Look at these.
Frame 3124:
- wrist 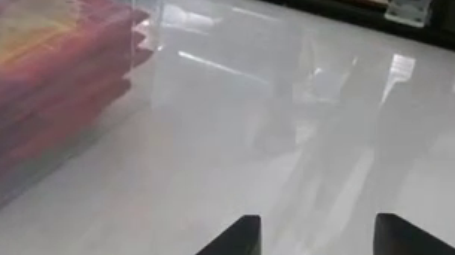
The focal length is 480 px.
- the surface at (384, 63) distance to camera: 0.519 m
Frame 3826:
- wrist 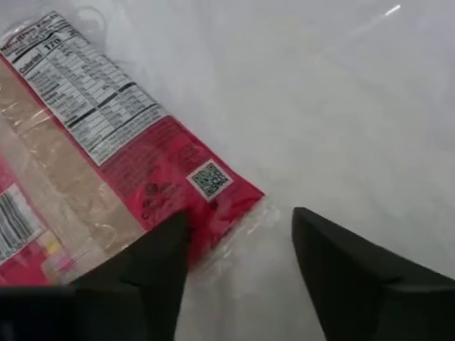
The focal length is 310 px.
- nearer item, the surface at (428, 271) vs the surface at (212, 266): The surface at (428, 271)
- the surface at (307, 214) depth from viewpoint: 0.099 m
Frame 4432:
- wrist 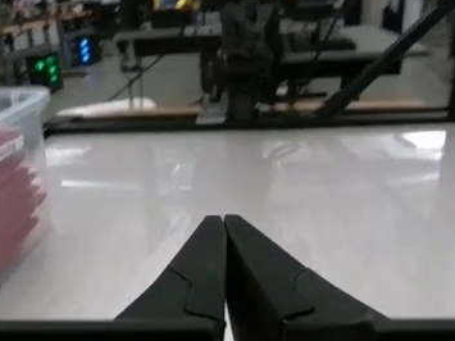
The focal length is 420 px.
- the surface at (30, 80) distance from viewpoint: 4.896 m
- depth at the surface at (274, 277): 0.072 m
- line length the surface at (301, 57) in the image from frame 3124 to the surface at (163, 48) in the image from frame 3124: 0.141 m
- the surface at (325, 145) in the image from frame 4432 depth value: 0.669 m
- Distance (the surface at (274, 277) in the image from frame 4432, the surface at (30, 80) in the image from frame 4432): 5.527 m
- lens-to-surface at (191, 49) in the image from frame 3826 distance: 0.161 m
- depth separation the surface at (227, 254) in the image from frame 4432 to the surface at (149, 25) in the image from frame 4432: 1.061 m
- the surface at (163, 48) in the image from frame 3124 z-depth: 0.483 m
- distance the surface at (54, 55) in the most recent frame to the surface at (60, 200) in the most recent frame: 5.214 m
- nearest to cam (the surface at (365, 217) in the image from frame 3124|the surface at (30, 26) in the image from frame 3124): The surface at (30, 26) in the image from frame 3124
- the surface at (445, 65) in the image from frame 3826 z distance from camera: 0.137 m
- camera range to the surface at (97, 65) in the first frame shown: 0.302 m
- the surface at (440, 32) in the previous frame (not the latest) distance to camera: 0.144 m
